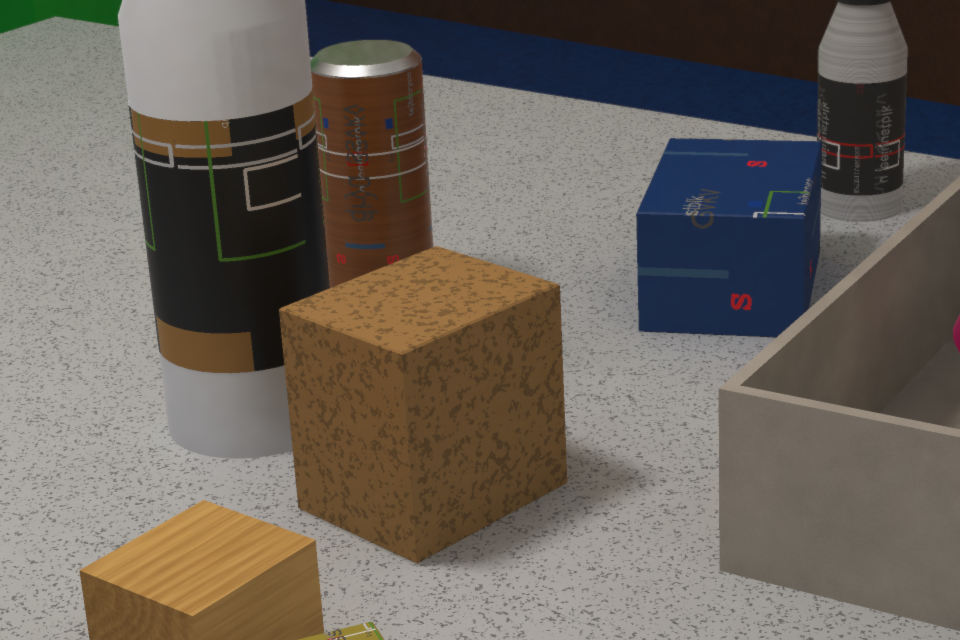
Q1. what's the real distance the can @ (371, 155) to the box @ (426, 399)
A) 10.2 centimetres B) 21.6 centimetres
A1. B) 21.6 centimetres

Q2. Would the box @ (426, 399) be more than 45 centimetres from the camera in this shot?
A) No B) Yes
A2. B) Yes

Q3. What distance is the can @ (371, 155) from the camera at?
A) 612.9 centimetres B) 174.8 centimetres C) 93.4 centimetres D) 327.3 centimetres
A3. C) 93.4 centimetres

